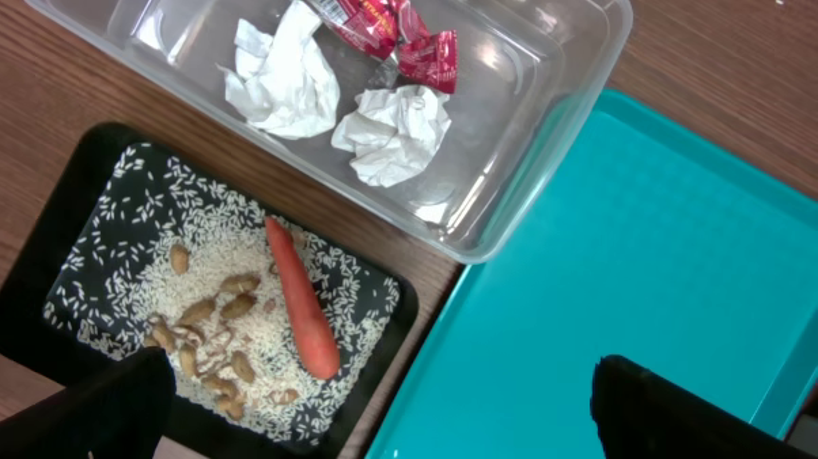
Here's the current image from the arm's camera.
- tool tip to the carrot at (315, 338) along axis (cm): 18.4
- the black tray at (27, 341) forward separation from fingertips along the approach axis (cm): 19.3
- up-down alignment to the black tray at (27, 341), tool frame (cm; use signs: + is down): 16.8
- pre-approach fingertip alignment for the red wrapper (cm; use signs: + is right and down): [-1.8, -7.1]
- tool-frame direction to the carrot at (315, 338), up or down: down
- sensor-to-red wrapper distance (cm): 31.7
